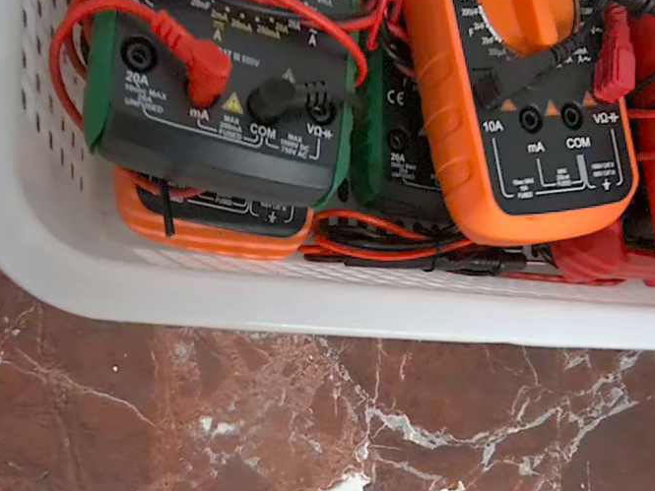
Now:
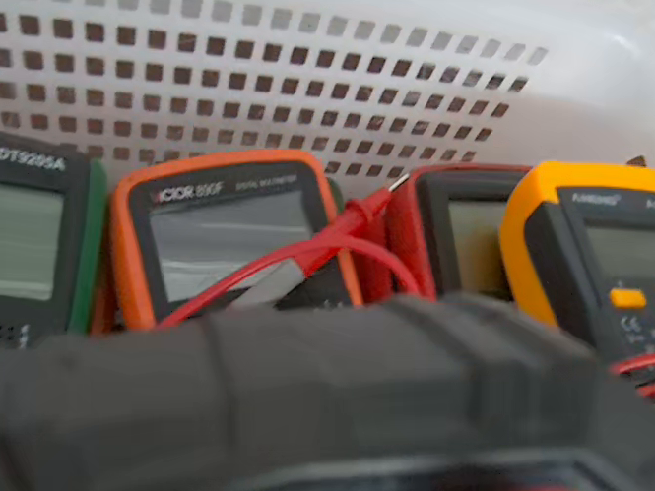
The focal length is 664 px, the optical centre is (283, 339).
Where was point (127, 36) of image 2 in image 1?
out of view
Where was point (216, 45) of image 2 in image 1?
out of view
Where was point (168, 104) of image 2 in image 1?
out of view
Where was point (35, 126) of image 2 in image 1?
out of view
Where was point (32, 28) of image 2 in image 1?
out of view
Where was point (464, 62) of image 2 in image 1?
out of view
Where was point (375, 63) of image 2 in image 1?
out of view
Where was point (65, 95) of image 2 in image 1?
out of view
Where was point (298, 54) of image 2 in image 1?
out of view
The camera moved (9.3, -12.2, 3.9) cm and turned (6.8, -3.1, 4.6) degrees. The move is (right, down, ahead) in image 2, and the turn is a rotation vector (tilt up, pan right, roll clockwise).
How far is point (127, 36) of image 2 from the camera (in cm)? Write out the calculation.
In image 1: out of view, so can't triangulate
Depth by eye ≈ 23.4 cm
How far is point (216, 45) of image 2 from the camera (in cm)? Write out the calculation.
In image 1: out of view, so can't triangulate
Depth by eye ≈ 24.2 cm
